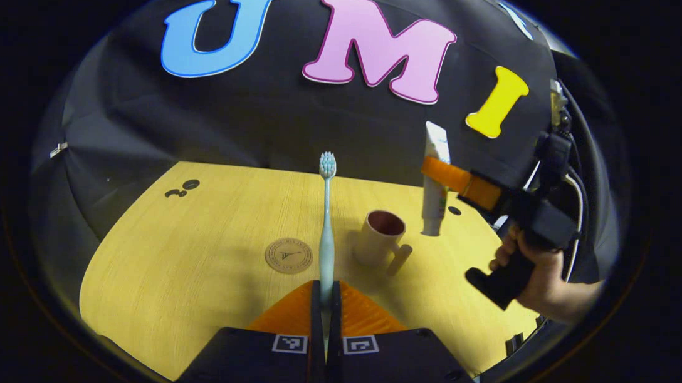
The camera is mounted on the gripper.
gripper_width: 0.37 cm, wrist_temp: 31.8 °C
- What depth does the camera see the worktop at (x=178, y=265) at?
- It's roughly 25.5 centimeters from the lens.
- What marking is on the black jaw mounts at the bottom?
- Each has a square black-and-white fiducial marker on it.
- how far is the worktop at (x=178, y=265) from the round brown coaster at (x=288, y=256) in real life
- Just about 22.1 centimeters.
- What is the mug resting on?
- the wooden table
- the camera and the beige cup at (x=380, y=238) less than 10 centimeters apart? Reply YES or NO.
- NO
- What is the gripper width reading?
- 0.37 cm
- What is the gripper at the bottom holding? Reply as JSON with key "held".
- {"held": "toothbrush"}
